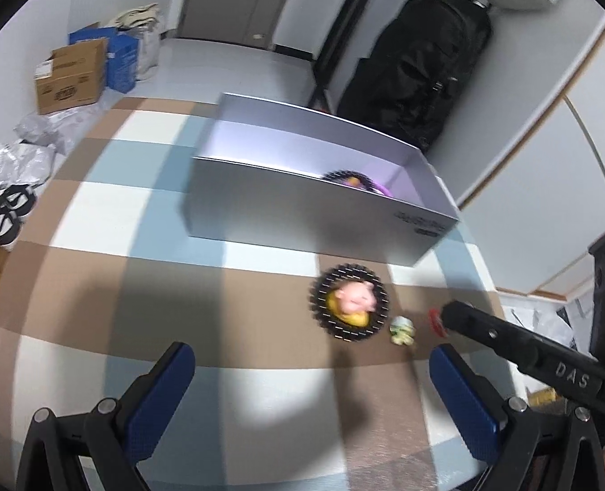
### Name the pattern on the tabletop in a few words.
Large checks or plaid

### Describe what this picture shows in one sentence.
A gripper with two dark blue pads reaches over a table in a room, where an open grey box sits behind a black ring-shaped item holding a pink and yellow figure, with a small pale green trinket beside it.

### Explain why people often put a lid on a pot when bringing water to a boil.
A lid traps heat and steam, so the water boils sooner.

### How far is the black backpack at (423, 68) from where the picture was taken? Round it. Don't use digits.
thirty-seven centimetres

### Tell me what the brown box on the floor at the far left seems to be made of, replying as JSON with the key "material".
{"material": "cardboard"}

